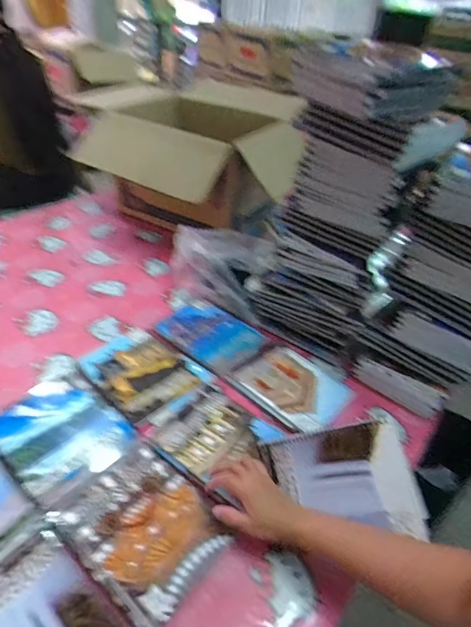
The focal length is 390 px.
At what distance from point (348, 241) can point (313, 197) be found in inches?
3.99

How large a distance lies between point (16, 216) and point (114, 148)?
368 millimetres

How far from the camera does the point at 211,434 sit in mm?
639

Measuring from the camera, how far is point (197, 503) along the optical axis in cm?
55.1

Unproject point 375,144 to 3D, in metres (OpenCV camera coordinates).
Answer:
(0.200, -0.242, 0.565)

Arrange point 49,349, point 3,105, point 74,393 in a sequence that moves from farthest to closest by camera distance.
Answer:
point 3,105, point 49,349, point 74,393

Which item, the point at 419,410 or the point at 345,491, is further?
the point at 419,410

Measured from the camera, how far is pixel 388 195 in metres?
0.598

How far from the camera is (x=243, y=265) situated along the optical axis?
97.2 centimetres

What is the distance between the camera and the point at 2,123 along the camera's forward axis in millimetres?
1684

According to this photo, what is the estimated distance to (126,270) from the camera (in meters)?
0.992

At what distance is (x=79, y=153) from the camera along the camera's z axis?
3.669 ft

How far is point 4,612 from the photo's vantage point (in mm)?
438

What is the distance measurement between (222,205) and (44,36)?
1.688 meters

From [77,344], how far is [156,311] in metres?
0.180

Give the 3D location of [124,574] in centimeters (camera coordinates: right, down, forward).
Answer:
(-13.5, 31.6, 47.8)

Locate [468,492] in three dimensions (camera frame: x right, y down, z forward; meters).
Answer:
(0.812, 0.626, 1.375)

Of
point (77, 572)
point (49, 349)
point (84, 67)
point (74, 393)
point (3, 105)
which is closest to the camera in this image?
point (77, 572)

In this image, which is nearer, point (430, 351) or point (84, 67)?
point (430, 351)

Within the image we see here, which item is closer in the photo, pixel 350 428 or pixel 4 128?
pixel 350 428

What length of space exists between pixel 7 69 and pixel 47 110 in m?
0.184

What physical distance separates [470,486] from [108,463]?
1.324 m

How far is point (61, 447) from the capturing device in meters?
0.601
